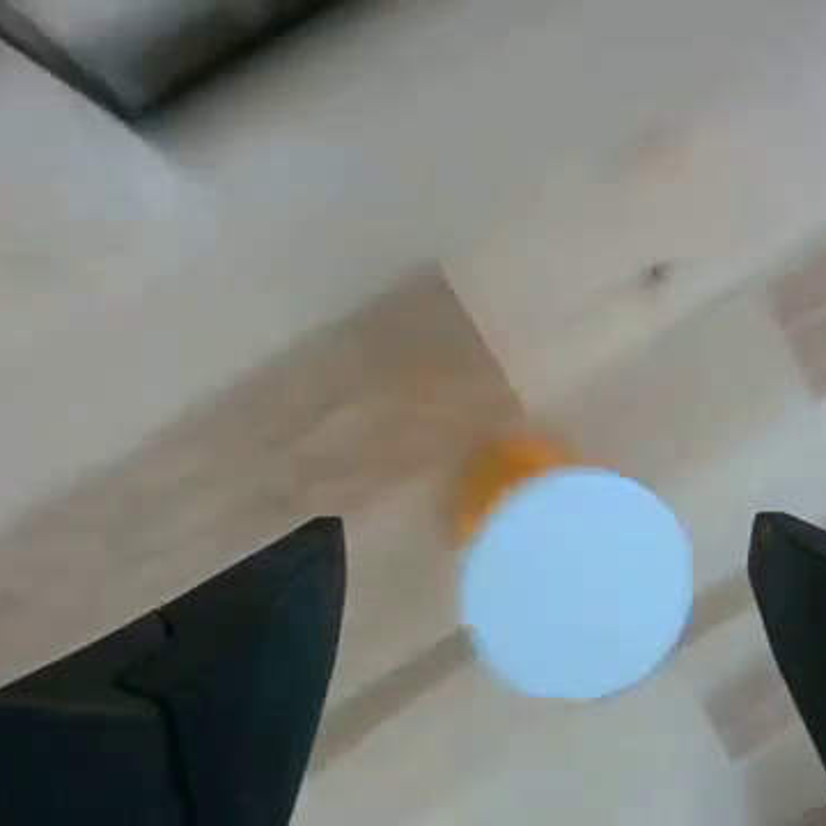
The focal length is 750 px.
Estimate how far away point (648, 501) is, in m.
0.133
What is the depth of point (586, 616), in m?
0.134
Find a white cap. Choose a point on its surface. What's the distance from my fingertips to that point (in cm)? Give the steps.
Where the fingertips would meet: pixel (548, 549), depth ≈ 11.0 cm
White cap: pixel (577, 563), depth ≈ 13.3 cm
Forward = object depth - fingertip depth = 13.3 - 11.0 = 2.3 cm
Right of the fingertips ≈ 0.7 cm
Down from the fingertips ≈ 0.7 cm
Distance = √(forward² + right² + down²) = √(2.3² + 0.7² + 0.7²) = 2.5 cm
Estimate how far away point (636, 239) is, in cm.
19.0
